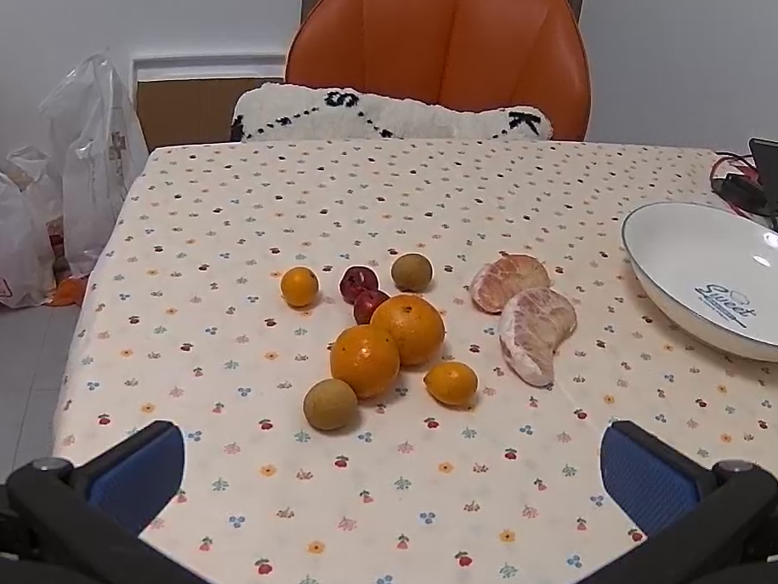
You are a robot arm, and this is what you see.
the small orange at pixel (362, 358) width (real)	3.8 cm
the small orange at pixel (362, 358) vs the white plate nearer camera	The small orange
